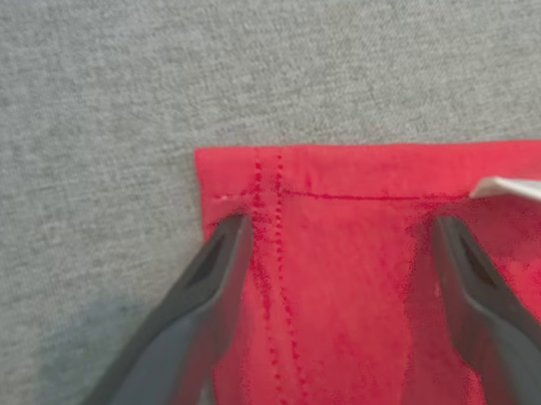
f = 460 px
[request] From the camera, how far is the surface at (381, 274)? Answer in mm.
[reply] about 99 mm
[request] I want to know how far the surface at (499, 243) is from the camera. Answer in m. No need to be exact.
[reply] about 0.10 m
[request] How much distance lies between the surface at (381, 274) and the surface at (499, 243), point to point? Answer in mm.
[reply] about 32 mm
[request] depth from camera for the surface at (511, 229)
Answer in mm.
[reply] about 104 mm
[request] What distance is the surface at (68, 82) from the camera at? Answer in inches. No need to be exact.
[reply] about 4 in
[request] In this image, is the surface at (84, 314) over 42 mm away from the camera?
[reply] yep
